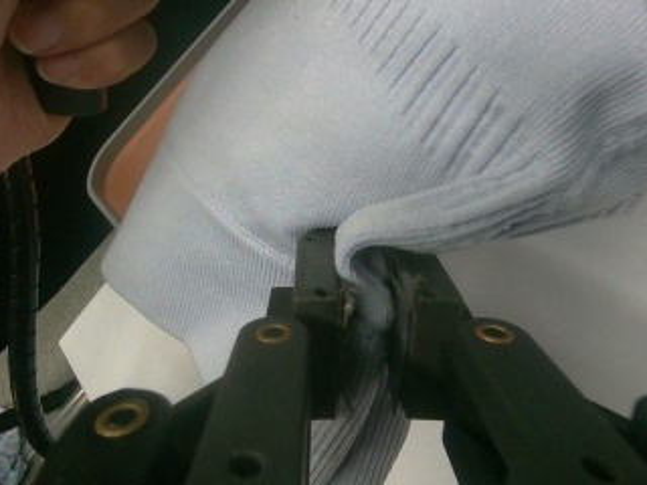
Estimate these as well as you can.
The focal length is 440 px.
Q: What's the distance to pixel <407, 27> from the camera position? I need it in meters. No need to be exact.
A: 0.09 meters
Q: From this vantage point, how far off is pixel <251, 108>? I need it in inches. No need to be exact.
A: 4 inches
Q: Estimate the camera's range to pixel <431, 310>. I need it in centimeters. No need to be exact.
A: 8 centimeters
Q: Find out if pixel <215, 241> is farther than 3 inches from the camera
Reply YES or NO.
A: YES
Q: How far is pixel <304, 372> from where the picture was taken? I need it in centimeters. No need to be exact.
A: 6 centimeters
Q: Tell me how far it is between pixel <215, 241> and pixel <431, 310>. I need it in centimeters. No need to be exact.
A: 6 centimeters
